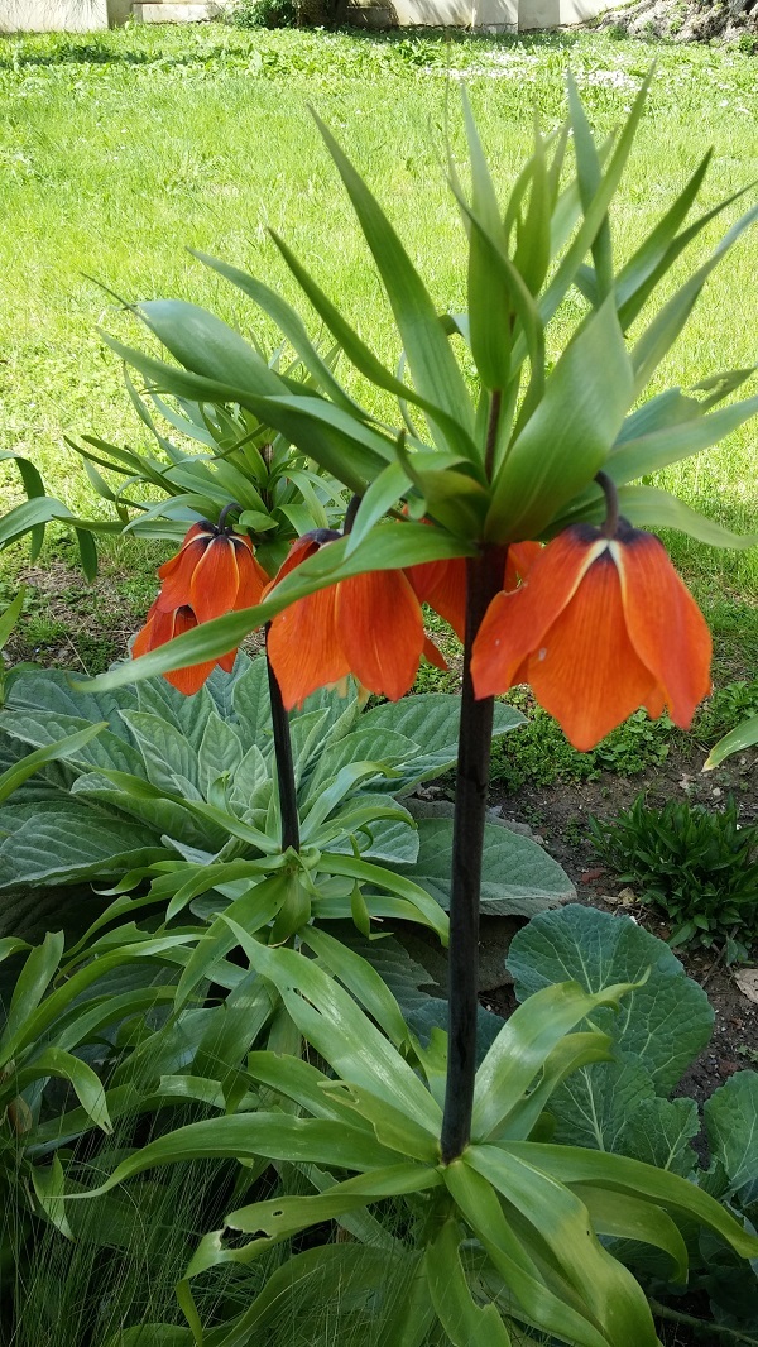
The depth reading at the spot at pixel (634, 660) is 17.7 in.
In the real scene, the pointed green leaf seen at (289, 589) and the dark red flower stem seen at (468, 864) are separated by 5.5 in, point to point.
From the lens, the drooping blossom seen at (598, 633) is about 17.7 in away.
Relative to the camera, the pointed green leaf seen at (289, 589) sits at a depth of 17.9 in.
